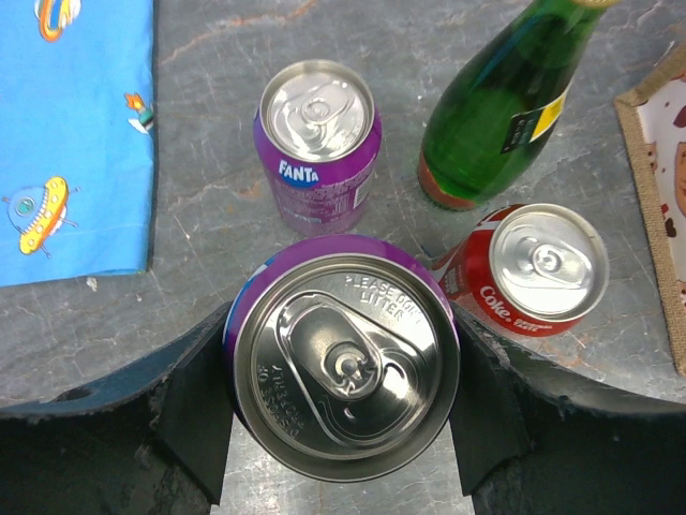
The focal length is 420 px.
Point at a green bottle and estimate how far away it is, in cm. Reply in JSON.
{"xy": [494, 118], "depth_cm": 20.4}
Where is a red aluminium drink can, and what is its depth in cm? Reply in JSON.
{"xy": [530, 270], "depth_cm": 18.2}
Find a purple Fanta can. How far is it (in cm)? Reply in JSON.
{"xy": [317, 122], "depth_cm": 19.4}
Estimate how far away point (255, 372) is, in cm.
9.8
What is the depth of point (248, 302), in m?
0.102
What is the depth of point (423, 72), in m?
0.334
